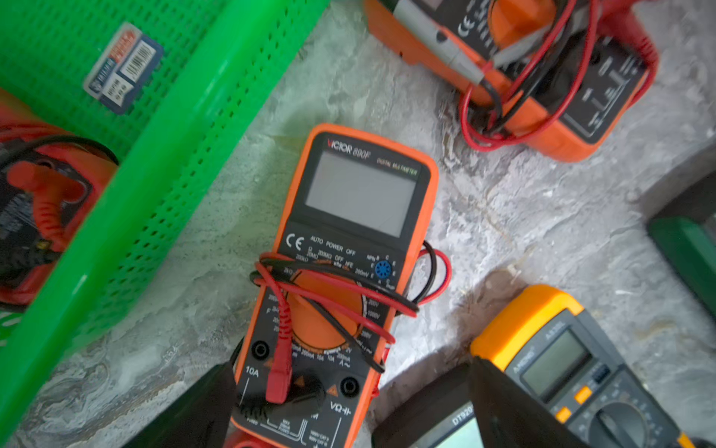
* **camera-to-yellow-cased multimeter at pixel 558,361 distance:** 14.9 centimetres
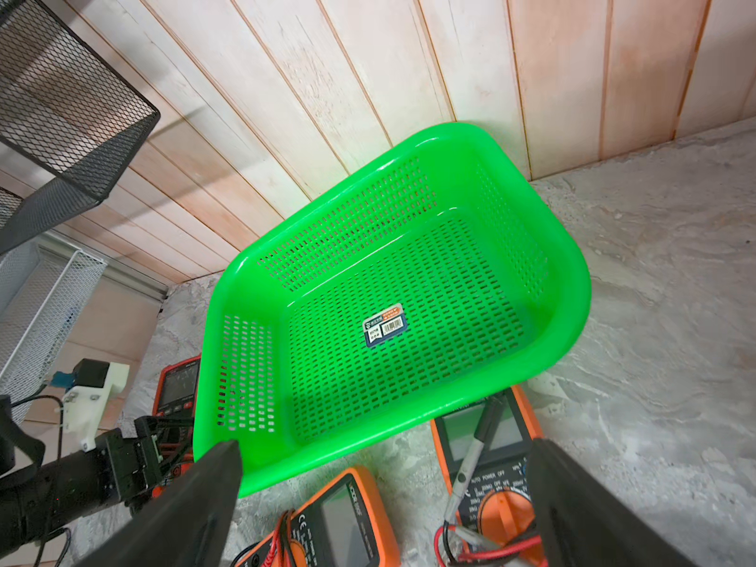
* **camera-to-green basket at pixel 579,294 distance:** 21.1 centimetres
